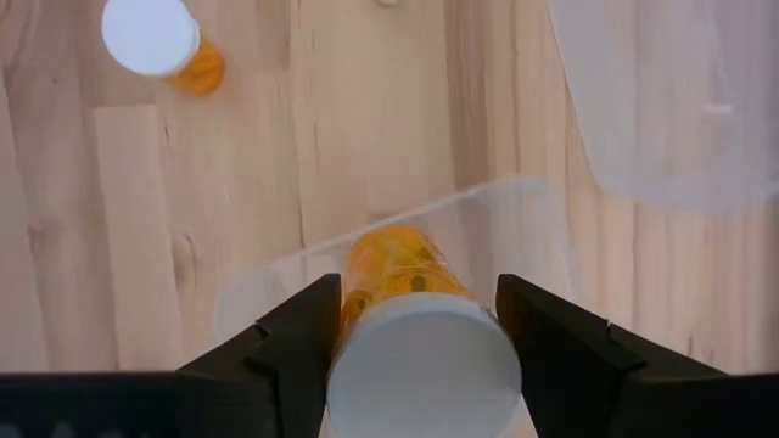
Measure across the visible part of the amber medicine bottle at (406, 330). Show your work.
Real span: about 3.5 cm
Opposite edges: (340, 330), (504, 330)
Apparent span = 504 - 340 = 164 px
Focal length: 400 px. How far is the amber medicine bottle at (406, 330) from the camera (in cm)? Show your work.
Distance from the camera = focal length * real span / apparent span = 400 * 3.5 / 164 = 8.5 cm
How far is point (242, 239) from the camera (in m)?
0.28
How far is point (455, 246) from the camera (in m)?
0.29
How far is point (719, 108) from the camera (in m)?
0.31
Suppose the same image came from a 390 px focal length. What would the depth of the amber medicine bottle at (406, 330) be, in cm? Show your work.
Distance from the camera = focal length * real span / apparent span = 390 * 3.5 / 164 = 8.3 cm
